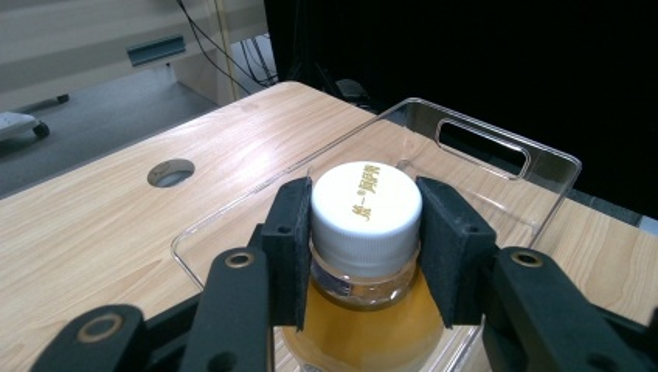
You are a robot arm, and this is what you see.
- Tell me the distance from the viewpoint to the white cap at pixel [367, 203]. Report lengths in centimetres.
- 8.9 cm
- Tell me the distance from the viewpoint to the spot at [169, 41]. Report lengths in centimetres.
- 128.0 cm
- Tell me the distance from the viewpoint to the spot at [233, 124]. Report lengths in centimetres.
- 44.2 cm
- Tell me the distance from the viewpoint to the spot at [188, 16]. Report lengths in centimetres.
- 127.1 cm
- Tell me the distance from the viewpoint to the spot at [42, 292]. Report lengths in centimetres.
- 26.0 cm
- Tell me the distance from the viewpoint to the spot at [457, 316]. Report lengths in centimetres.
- 7.8 cm
